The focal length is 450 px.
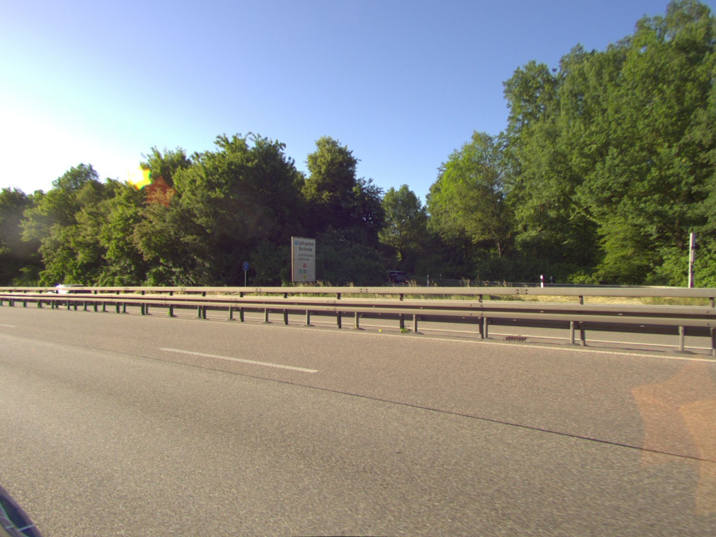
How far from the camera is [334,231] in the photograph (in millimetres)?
45204

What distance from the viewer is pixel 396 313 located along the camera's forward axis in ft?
35.3

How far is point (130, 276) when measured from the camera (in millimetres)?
47474

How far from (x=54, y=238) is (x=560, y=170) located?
197 feet

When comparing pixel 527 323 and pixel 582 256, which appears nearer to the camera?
pixel 527 323

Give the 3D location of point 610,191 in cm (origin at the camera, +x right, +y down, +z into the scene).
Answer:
(2118, -633, 3823)

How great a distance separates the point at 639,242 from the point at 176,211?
38.2 metres

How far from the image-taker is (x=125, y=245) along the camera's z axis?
46818 mm

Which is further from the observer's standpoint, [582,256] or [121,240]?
[121,240]

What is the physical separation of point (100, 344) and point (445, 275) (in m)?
47.6

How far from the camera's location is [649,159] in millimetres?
29810

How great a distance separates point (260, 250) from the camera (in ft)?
121

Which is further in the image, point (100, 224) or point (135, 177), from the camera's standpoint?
point (100, 224)

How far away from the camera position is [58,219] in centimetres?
6148

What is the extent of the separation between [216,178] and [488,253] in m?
30.4

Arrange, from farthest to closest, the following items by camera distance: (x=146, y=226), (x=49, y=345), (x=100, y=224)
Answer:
(x=100, y=224)
(x=146, y=226)
(x=49, y=345)

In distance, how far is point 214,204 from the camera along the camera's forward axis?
38.2 meters

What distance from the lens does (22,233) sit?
66211 mm

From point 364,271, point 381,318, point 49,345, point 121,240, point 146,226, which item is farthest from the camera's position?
point 121,240

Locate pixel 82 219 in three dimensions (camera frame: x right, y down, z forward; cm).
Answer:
(-3300, -576, 5243)

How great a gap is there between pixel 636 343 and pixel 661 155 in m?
23.5

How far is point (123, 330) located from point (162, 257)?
106 ft

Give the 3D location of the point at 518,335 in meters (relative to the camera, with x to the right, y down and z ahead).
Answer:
(4.50, 1.84, 12.69)
